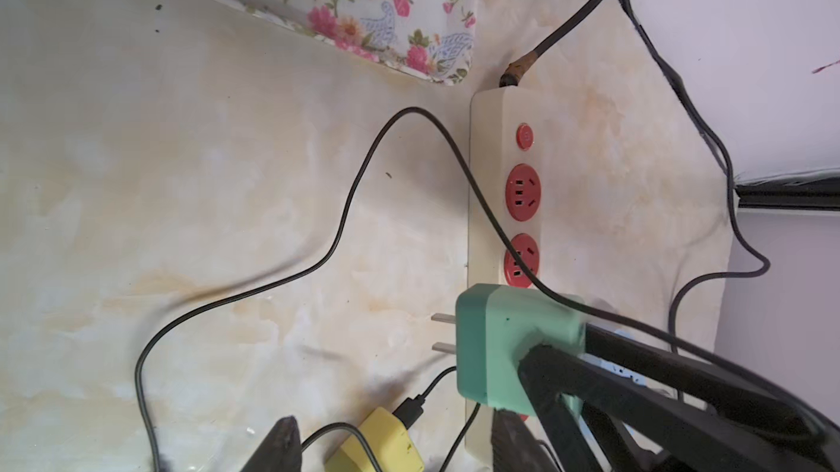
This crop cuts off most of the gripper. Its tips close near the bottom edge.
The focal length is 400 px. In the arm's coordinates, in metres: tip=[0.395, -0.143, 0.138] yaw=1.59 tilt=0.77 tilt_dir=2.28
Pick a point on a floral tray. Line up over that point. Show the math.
Floral tray: at (401, 19)
Where the gripper would land: (240, 328)
Offset right in the picture ≈ 0.092 m
Offset up in the picture ≈ 0.161 m
Picture right, in the arm's axes = (cos(yaw), sin(yaw)) = (cos(1.59), sin(1.59)) = (-0.019, 1.000)
Picture up, in the arm's axes = (-sin(yaw), cos(yaw)) = (-1.000, -0.019)
Move = offset right × picture right + offset up × picture up = 0.092 × (-0.019, 1.000) + 0.161 × (-1.000, -0.019) = (-0.163, 0.089) m
Goal = tip + move = (0.395, -0.143) + (-0.163, 0.089) = (0.232, -0.054) m
Length of the move = √((-0.163)² + 0.089²) = 0.186 m
Lined up already (within 0.02 m)? 0.186 ≥ 0.02, so no
